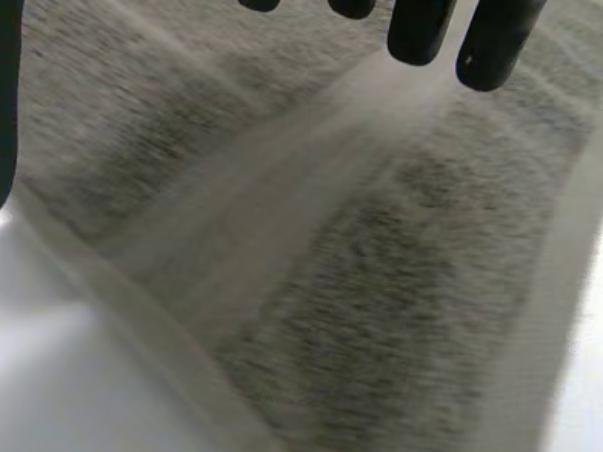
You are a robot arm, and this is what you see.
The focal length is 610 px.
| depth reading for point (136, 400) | 19.7 cm |
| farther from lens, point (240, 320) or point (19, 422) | point (240, 320) |
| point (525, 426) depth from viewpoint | 24.1 cm |
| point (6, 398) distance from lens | 18.5 cm |
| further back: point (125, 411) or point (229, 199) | point (229, 199) |
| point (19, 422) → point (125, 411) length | 3.2 cm |
